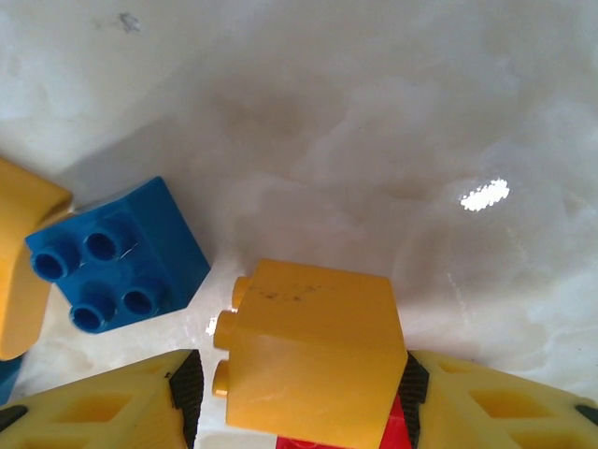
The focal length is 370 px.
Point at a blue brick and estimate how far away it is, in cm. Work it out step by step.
Pixel: (125, 261)
Edge pixels: (94, 209), (144, 318)
Size in pixels = √((144 − 94)² + (318 − 209)²) = 120 px
Actual size ≈ 2.9 cm
Distance from the camera = focal length × actual size / size in pixels = 370 × 2.9 / 120 = 8.9 cm
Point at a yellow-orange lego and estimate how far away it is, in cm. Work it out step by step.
Pixel: (312, 339)
Edge pixels: (214, 335), (402, 369)
Size in pixels = √((402 − 214)² + (369 − 335)²) = 191 px
Actual size ≈ 4.4 cm
Distance from the camera = focal length × actual size / size in pixels = 370 × 4.4 / 191 = 8.5 cm
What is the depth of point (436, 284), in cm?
10.4
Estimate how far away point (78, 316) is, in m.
0.094
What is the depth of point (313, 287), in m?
0.097
